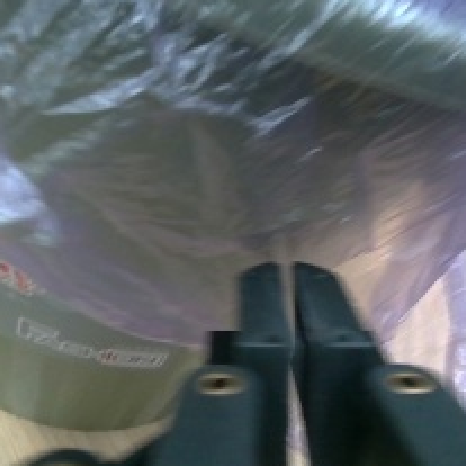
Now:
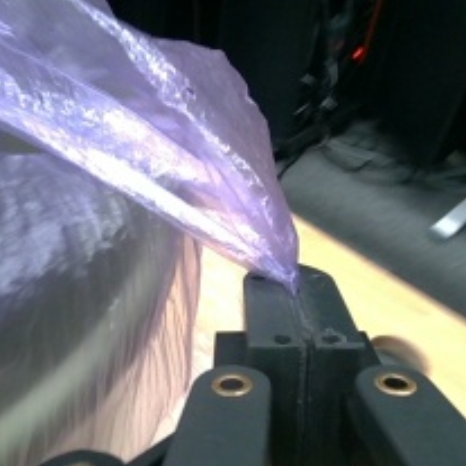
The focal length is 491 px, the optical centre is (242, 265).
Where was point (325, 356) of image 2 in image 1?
on the gripper
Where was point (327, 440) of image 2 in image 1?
on the gripper
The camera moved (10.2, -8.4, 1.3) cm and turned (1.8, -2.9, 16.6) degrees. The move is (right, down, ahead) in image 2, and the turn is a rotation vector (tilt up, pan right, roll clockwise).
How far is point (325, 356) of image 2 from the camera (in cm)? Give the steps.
Same point in image 1: it moves with the camera, so can't triangulate
Depth ≈ 8.0 cm
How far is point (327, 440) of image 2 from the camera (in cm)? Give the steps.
Same point in image 1: it moves with the camera, so can't triangulate
Depth ≈ 8.1 cm
